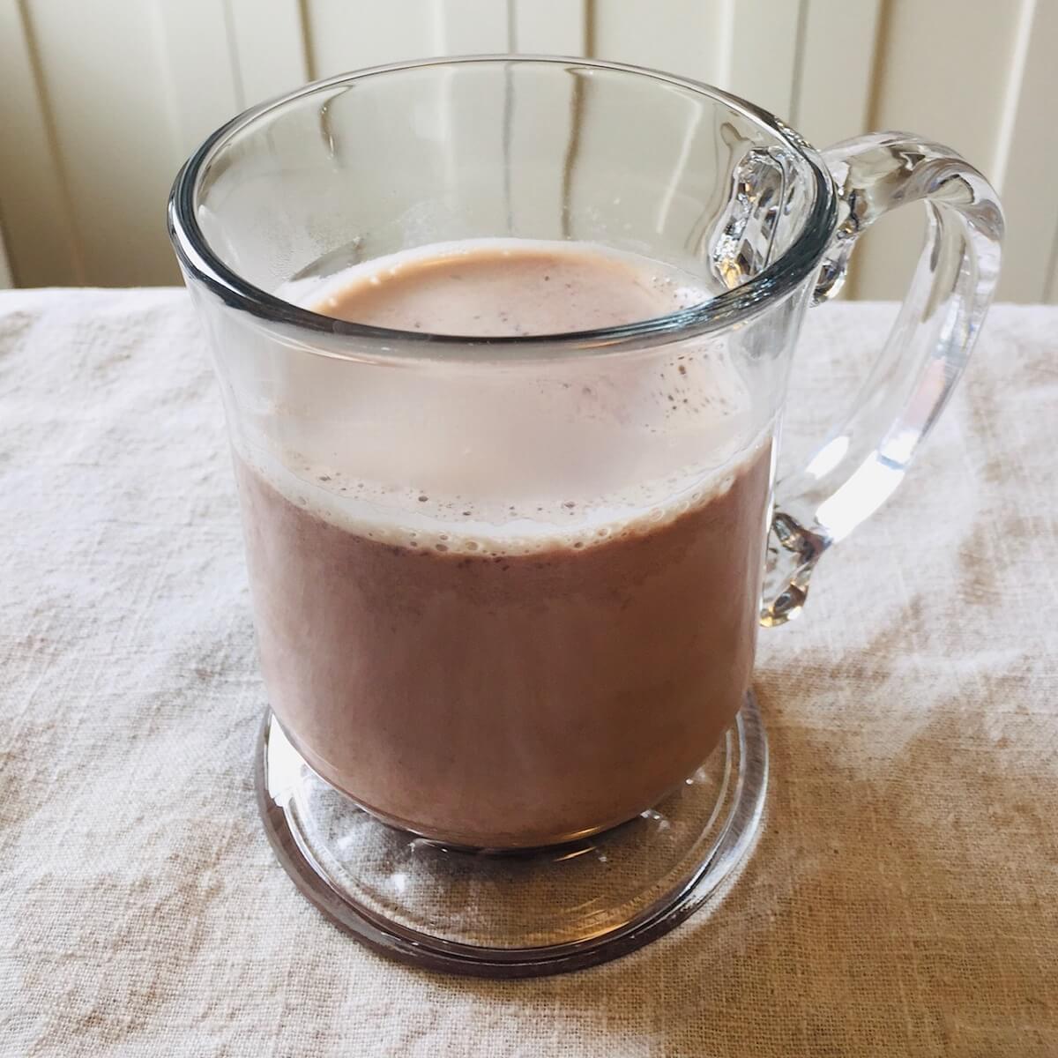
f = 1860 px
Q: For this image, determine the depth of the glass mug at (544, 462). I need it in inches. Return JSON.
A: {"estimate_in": 9.8}
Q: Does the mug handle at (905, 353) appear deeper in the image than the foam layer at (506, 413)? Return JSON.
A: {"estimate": true}
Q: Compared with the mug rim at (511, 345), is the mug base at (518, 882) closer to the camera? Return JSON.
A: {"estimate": false}
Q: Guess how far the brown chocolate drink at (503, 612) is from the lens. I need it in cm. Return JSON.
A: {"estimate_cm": 24.8}
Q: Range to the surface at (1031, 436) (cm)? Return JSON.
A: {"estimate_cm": 38.4}
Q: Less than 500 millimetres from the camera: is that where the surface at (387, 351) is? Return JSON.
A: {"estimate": true}
